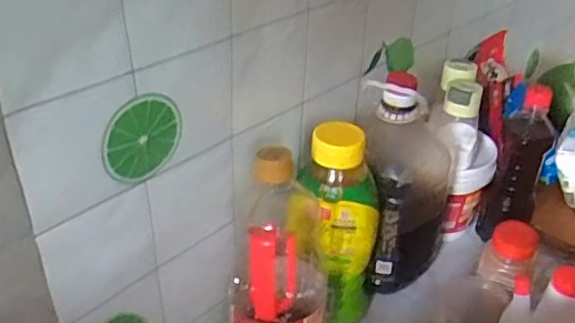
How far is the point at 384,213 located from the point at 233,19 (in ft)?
0.948

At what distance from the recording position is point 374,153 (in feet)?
2.449

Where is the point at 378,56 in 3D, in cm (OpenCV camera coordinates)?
(11.5, -13.2, 80.4)

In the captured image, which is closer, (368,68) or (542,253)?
(368,68)

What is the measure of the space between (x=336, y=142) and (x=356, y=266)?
15.7 centimetres

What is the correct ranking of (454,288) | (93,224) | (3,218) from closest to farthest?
(3,218) → (93,224) → (454,288)

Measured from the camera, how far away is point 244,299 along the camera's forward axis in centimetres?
65.1

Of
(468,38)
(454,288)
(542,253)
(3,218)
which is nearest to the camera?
(3,218)

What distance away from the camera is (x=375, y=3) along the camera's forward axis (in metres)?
0.729

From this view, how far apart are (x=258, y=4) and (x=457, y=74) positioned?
0.366 metres

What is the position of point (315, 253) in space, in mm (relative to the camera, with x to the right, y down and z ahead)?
(31, 102, 703)

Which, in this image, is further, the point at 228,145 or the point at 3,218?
the point at 228,145

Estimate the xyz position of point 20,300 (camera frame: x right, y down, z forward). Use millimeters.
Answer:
(-202, 107, 509)

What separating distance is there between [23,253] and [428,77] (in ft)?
1.997

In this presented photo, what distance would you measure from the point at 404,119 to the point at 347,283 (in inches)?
7.78

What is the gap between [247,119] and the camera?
0.706m

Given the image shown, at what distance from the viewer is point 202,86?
674mm

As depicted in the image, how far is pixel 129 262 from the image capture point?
600 mm

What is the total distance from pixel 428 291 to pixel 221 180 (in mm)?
346

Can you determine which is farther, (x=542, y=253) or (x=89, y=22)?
(x=542, y=253)

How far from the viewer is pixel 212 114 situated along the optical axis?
27.89 inches

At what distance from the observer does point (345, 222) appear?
26.70 inches

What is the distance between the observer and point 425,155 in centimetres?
75.1
